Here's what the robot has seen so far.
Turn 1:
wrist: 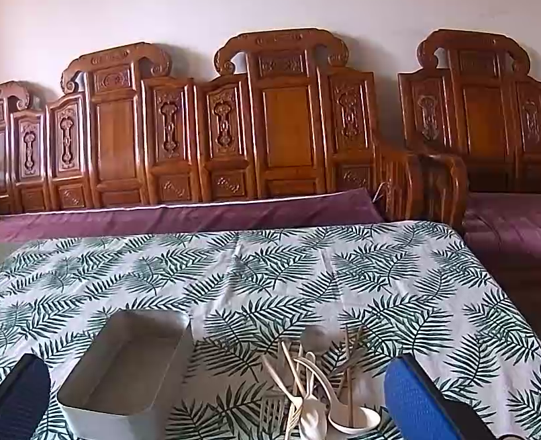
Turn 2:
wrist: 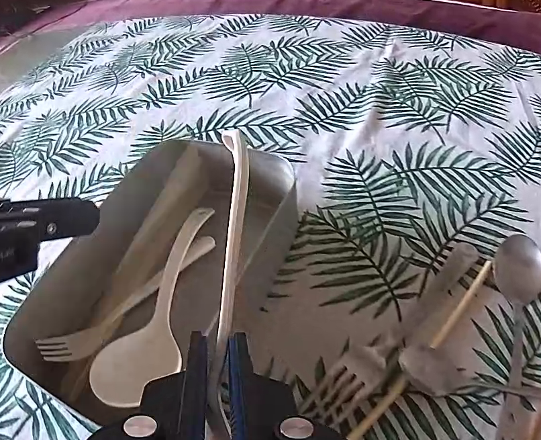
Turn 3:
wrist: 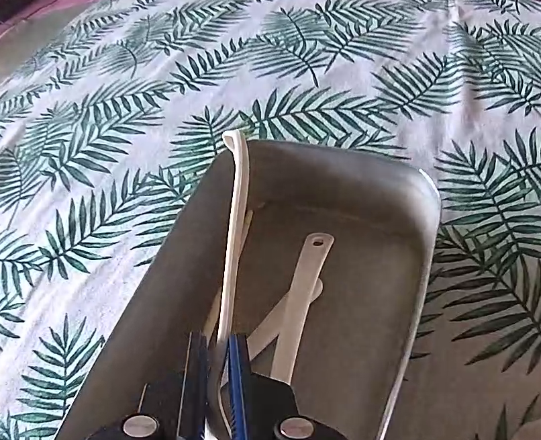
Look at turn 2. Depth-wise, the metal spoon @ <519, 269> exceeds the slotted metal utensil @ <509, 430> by 0.06 m.
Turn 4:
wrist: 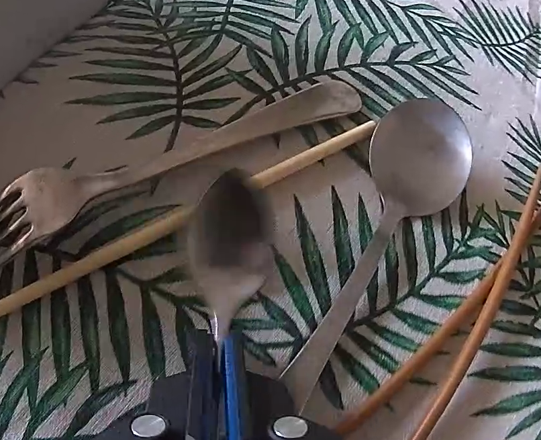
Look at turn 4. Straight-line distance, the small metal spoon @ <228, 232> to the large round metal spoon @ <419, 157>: 0.08 m.
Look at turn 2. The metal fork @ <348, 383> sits 0.21 m from the camera.
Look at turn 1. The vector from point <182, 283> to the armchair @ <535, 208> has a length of 1.25 m.
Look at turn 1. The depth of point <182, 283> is 0.75 m.
